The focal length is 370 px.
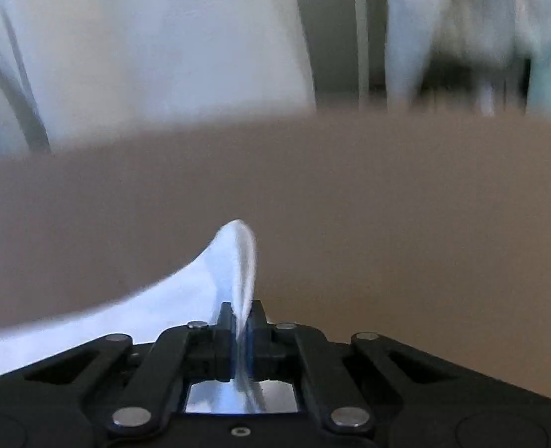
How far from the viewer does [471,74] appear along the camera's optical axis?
74.5 centimetres

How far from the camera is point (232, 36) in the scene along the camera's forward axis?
563 millimetres

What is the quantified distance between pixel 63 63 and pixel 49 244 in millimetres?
397

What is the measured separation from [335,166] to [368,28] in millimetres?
637

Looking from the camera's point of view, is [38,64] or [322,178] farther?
[38,64]

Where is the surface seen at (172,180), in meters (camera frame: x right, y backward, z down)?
(-0.096, -0.334, -0.041)

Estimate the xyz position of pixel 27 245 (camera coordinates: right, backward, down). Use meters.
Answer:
(-0.222, -0.279, 0.020)

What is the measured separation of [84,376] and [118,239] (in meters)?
0.230

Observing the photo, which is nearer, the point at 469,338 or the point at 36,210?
the point at 469,338

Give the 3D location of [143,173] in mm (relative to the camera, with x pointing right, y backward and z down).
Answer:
(-129, -348, -51)

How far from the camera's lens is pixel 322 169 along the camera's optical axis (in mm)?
329

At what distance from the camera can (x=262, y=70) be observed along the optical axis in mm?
595

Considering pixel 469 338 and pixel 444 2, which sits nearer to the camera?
pixel 469 338

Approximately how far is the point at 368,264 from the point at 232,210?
11.7 centimetres

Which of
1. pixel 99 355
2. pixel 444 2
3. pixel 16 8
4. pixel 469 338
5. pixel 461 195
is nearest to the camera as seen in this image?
pixel 99 355

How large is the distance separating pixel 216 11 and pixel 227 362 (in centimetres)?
59.7

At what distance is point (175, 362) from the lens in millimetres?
77

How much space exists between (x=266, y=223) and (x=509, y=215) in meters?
0.201

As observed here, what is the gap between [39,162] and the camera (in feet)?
1.299

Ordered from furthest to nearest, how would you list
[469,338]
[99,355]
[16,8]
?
[16,8] → [469,338] → [99,355]

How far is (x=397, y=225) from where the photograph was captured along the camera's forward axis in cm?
26.5

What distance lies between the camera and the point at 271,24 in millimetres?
560
